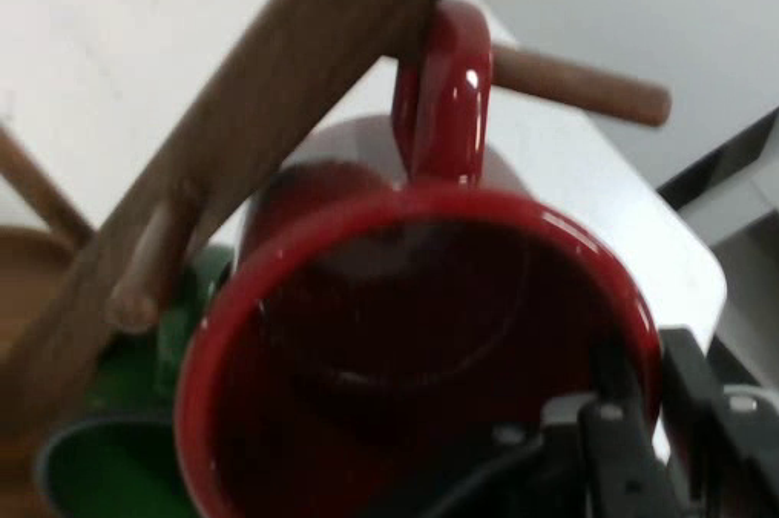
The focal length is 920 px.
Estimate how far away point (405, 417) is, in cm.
25.4
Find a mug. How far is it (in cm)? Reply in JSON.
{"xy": [396, 313], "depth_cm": 25.3}
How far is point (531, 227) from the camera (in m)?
0.171
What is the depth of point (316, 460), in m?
0.231
